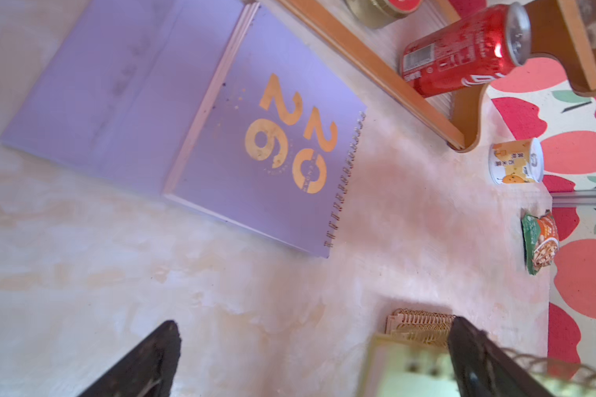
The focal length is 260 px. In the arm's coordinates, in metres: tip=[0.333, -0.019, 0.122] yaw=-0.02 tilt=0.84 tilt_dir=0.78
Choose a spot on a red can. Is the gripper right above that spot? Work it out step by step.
Red can: pixel (463, 52)
Spot straight below the gripper: (212, 272)
Offset right in the picture ≈ 0.209 m
Offset up in the picture ≈ 0.182 m
Picture right, in the arm's axes = (cos(yaw), sin(yaw)) = (cos(-0.02), sin(-0.02)) = (1.000, -0.020)
Picture up, in the arm's axes = (-sin(yaw), cos(yaw)) = (0.020, 1.000)
Move = offset right * picture right + offset up * picture up = 0.209 * (1.000, -0.020) + 0.182 * (0.020, 1.000) = (0.213, 0.178) m
New position = tip + move = (0.333, -0.019) + (0.213, 0.178) = (0.546, 0.159) m
Length of the move = sqrt(0.213^2 + 0.178^2) = 0.278 m
Lined up (within 0.02 m)? 0.278 >= 0.02, so no
